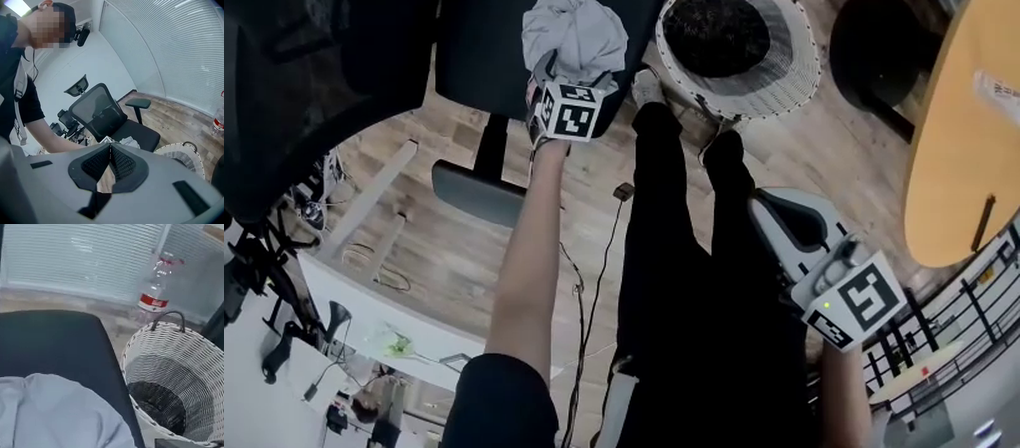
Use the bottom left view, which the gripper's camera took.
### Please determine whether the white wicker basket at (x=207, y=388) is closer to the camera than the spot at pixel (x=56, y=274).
Yes.

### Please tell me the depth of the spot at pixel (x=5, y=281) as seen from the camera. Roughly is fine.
1146 millimeters.

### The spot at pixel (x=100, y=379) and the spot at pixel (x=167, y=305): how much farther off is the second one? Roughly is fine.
1199 millimeters.

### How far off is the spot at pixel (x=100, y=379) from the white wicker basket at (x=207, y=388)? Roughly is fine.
533 millimeters.

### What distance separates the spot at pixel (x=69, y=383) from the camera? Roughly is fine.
187 millimeters.

